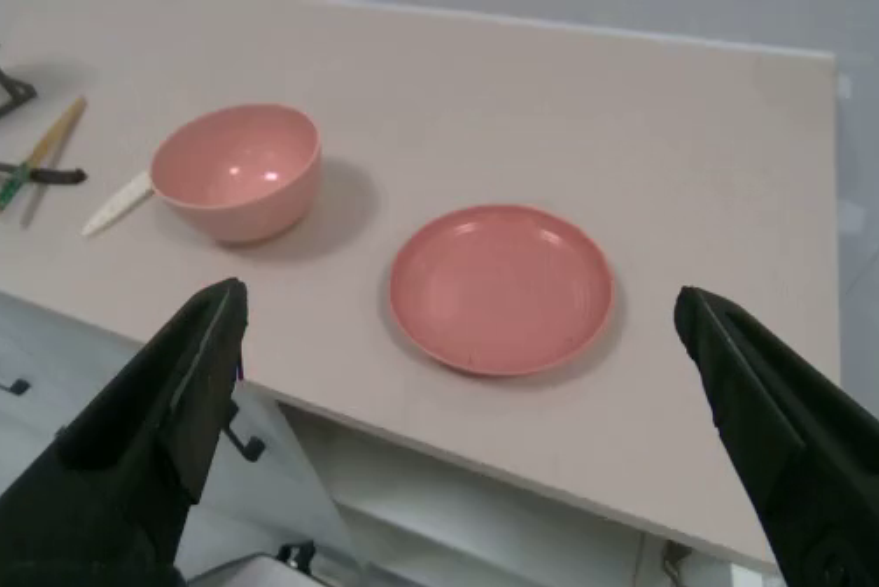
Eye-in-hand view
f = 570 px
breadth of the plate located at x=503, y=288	0.171 m
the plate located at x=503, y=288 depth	0.453 m
